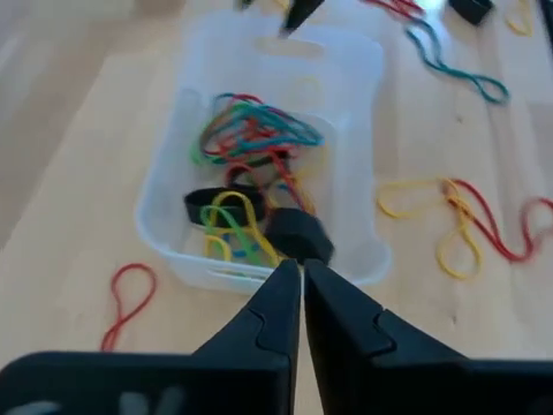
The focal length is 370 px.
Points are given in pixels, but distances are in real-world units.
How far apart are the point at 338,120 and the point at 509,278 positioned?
19.7 cm

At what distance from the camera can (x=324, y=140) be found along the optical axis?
0.343 m

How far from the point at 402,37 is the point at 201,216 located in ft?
1.071

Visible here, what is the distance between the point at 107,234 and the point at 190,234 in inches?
2.38

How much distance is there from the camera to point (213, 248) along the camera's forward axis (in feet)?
0.901

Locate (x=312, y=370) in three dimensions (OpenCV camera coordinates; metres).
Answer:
(0.024, 0.109, 0.249)

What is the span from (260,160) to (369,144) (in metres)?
0.111

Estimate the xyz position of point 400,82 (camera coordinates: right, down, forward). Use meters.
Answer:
(0.129, -0.130, 0.398)

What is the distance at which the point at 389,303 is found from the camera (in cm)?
28.1

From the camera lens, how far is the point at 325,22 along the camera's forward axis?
16.67 inches

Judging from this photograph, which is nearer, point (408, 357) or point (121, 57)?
point (408, 357)

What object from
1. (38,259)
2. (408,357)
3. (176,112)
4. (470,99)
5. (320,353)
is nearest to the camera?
(408,357)

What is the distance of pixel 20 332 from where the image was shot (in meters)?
0.227

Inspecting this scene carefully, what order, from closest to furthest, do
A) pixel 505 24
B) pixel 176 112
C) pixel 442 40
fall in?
pixel 176 112
pixel 442 40
pixel 505 24

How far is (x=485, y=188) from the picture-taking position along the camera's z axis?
34.9 centimetres

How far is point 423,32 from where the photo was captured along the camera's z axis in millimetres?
443

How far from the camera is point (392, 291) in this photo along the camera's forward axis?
28.6 centimetres

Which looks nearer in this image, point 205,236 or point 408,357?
point 408,357

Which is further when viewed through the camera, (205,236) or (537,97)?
(537,97)

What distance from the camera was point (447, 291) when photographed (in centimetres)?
29.4

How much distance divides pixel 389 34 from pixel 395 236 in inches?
10.05

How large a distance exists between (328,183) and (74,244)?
205 millimetres

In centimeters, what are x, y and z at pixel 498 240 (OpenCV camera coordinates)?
(18.7, 2.8, 32.4)
